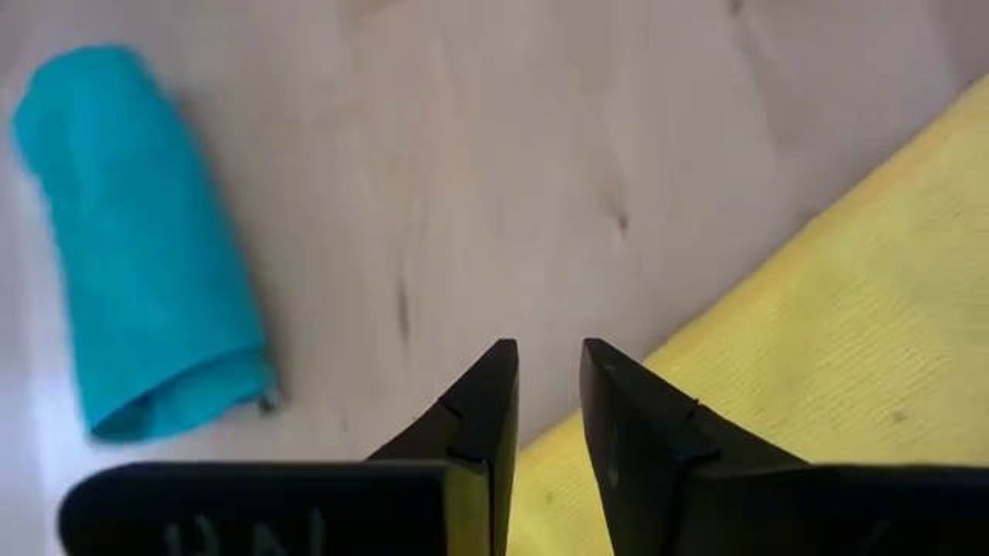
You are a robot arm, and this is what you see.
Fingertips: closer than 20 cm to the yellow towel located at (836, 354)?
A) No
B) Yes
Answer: B)
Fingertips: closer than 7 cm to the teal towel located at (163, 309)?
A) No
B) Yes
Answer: A)
